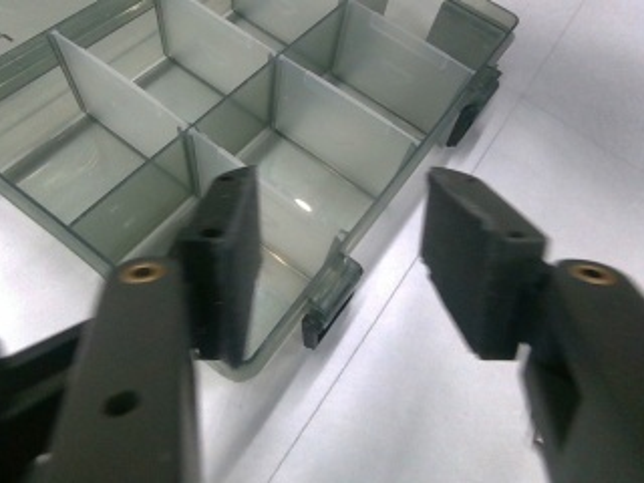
For my depth test, please say which of the point at x=170, y=51 and the point at x=302, y=95 is the farther object. -> the point at x=170, y=51
Checking: how far is the dividers near x=113, y=99 from my camera right now? Roughly is fine. -> approximately 0.16 metres
Work out how far the point at x=331, y=93 is from the camera's viewpoint. Roughly is fine. -> approximately 0.16 metres
quick q: the point at x=385, y=159 farther from cam than the point at x=349, y=73? -> no
